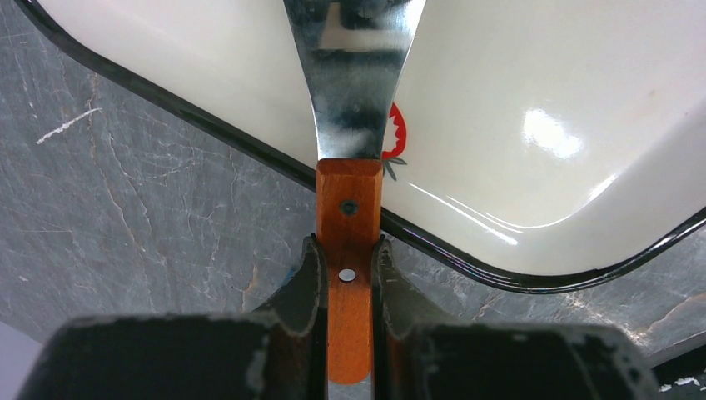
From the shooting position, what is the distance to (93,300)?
1.037 ft

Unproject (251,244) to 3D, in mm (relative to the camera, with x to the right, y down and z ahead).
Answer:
(-62, 25, 208)

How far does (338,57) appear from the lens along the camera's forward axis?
0.106m

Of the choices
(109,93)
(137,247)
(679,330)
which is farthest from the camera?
(137,247)

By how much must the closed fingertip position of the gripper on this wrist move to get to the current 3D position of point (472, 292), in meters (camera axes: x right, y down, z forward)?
(0.058, 0.026, 0.028)

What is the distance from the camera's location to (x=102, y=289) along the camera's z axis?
298mm

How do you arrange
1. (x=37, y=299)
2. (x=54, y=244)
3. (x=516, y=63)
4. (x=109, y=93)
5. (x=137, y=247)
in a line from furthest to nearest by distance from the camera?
(x=37, y=299), (x=54, y=244), (x=137, y=247), (x=109, y=93), (x=516, y=63)

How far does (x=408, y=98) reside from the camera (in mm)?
130

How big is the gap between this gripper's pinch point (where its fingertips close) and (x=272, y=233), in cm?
6.6

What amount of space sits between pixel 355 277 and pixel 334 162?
0.134ft

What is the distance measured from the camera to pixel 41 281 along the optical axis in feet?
1.072

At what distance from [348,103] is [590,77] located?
75mm

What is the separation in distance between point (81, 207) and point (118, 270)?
0.191 ft

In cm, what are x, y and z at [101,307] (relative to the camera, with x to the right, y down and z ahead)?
(-23.0, 9.5, 31.9)

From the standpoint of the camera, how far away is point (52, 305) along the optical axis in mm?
350

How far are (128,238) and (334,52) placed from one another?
0.214 m

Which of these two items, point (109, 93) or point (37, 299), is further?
point (37, 299)

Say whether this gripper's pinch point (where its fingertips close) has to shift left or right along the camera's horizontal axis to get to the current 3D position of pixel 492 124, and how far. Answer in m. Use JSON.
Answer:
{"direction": "right", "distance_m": 0.049}

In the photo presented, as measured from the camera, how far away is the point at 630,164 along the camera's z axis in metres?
0.119

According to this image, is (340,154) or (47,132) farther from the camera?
(47,132)

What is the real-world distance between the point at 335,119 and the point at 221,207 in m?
0.110

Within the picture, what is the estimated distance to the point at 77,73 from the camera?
0.573ft

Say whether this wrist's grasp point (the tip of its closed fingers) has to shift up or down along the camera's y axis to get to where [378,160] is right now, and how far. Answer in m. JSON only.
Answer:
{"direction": "up", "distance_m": 0.032}

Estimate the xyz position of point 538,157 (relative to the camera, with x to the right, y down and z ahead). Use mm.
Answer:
(64, -16, 128)

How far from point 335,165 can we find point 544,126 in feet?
0.237

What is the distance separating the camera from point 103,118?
0.187m
